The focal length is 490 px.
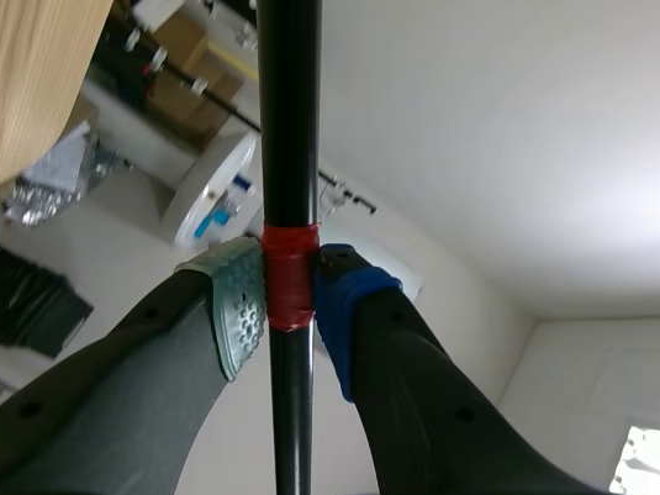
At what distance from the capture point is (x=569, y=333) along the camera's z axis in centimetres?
245.3

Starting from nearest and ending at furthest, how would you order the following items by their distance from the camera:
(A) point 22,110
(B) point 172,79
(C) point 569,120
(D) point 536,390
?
(A) point 22,110 < (C) point 569,120 < (B) point 172,79 < (D) point 536,390

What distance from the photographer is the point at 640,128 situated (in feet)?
4.246

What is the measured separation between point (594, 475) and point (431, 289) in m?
1.112

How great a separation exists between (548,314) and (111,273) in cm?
221.6

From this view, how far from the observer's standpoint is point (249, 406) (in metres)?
2.294

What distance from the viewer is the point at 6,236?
2024mm

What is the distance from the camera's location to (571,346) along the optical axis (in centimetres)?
238.9

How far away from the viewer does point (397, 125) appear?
1897 mm

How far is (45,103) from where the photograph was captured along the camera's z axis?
37.5 centimetres

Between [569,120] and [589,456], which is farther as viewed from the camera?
[589,456]

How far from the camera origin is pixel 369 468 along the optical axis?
241.6 cm

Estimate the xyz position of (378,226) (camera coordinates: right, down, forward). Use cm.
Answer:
(25.3, -11.1, 255.1)

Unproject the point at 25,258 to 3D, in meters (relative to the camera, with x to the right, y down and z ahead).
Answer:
(-1.165, 0.042, 1.839)

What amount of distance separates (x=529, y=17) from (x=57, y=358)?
6.990 ft

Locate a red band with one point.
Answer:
[286,278]

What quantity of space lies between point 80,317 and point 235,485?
40.62 inches

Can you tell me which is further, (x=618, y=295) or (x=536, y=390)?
(x=536, y=390)
